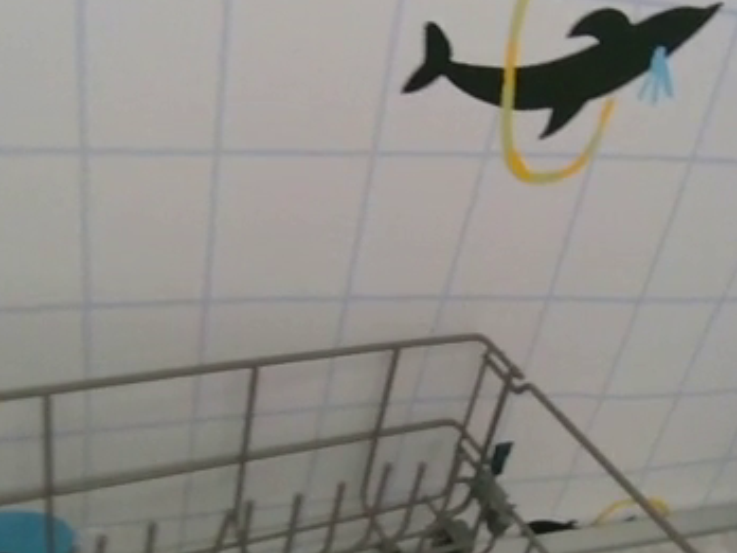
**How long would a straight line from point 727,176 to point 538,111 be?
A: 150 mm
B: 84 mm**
A

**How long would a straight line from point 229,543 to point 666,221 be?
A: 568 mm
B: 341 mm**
B

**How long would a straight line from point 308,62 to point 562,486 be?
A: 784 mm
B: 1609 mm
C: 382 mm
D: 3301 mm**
C

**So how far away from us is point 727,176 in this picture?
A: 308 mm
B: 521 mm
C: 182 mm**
B

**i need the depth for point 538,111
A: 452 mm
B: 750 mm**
A

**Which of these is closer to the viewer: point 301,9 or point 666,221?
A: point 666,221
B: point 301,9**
B

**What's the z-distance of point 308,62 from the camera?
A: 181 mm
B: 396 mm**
B

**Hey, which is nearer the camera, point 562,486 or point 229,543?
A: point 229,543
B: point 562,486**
A

